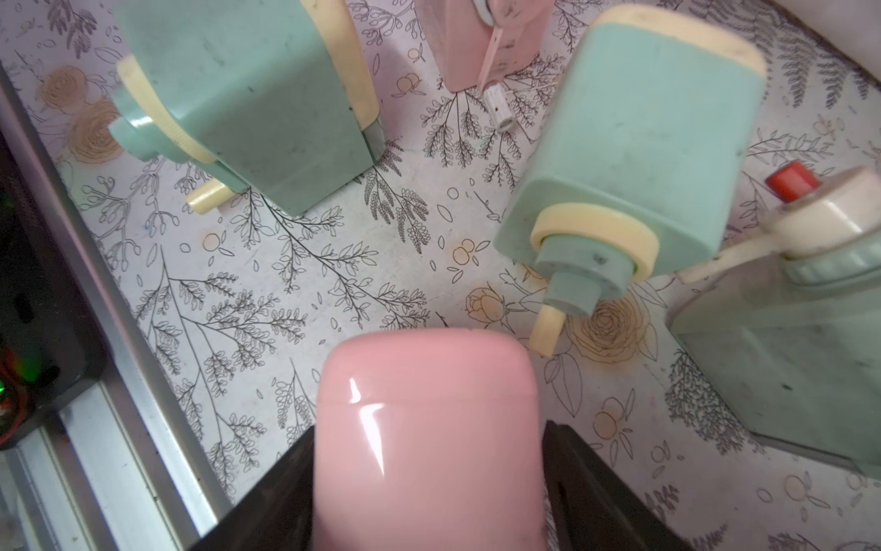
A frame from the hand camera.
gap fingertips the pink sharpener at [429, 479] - 3.1 cm
